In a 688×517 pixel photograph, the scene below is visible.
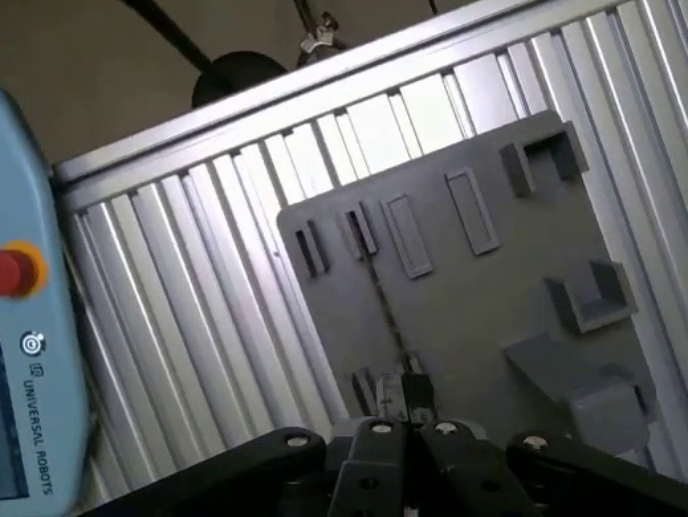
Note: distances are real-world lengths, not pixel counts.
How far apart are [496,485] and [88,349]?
0.364 metres

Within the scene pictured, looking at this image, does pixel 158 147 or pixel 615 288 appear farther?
pixel 158 147

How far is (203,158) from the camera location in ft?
1.220

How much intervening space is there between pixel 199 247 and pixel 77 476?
0.575 ft

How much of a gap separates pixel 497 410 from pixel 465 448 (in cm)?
27.4

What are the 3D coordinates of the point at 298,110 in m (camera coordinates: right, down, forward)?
(-0.031, -0.103, 0.365)

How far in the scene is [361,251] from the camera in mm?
342

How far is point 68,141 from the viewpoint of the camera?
1161mm

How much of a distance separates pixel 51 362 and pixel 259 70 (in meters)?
0.853

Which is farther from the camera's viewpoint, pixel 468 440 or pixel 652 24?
pixel 652 24

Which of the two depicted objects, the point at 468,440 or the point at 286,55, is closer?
the point at 468,440

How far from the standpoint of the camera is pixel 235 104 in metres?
0.367

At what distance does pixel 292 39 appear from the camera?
1.117m

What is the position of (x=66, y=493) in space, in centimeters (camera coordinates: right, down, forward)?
(-18.7, 15.9, 35.8)

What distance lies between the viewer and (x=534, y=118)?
35.0 cm

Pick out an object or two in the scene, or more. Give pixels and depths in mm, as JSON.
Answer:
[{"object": "red button", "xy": [4, 273], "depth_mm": 325}]

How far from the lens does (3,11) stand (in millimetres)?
1156

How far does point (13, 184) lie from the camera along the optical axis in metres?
0.339
